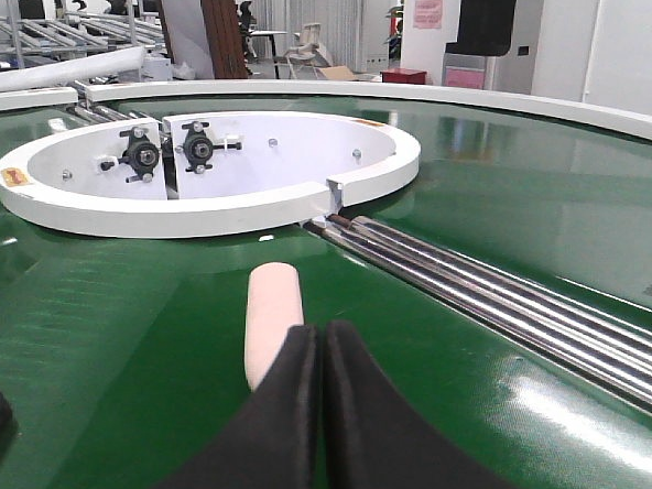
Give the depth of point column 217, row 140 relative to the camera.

43.8 inches

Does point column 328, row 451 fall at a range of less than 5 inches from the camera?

yep

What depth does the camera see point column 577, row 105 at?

50.5 inches

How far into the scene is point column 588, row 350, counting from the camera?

16.9 inches

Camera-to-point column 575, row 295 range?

20.0 inches

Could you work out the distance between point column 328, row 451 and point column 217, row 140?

41.8 inches

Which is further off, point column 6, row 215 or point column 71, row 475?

point column 6, row 215

